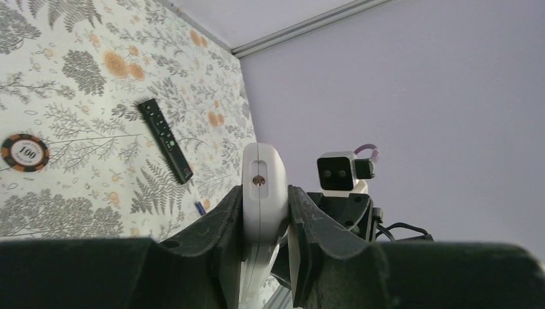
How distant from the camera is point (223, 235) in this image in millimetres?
82

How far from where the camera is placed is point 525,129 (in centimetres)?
67.5

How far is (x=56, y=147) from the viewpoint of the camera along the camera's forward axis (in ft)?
1.017

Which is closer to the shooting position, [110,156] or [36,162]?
[36,162]

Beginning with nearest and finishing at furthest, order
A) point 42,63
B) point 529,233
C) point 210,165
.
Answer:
1. point 42,63
2. point 210,165
3. point 529,233

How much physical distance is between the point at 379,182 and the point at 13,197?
0.766 metres

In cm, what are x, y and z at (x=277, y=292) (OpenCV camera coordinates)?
(1.0, 37.3, 76.1)

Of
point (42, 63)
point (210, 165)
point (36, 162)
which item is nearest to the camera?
point (36, 162)

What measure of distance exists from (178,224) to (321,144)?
20.11 inches

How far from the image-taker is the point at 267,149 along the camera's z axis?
12.2cm

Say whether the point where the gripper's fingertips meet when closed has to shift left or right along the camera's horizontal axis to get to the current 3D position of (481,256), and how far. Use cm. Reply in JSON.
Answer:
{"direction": "right", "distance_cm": 2.7}

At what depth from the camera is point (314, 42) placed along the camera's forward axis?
0.851m

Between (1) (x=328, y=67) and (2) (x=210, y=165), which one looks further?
(1) (x=328, y=67)

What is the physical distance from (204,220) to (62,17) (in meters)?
0.411

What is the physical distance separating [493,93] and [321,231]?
842 millimetres

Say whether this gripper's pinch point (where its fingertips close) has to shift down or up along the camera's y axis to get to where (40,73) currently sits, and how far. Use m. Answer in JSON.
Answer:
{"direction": "up", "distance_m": 0.115}

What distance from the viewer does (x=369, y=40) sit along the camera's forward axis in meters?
0.798

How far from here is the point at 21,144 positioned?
0.908 ft

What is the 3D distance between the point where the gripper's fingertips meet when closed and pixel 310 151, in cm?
71.8

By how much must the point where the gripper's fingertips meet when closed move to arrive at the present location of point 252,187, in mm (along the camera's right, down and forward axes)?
(-6, -7, -36)

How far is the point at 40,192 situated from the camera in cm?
28.4

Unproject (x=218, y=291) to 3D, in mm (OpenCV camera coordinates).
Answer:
(-14, 33, 67)

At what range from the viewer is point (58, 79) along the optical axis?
33.0 centimetres

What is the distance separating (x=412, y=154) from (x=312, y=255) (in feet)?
2.595

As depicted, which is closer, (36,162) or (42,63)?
(36,162)

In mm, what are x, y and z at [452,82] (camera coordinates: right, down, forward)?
(476, -200, 728)

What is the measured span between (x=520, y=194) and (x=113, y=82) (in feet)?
3.003
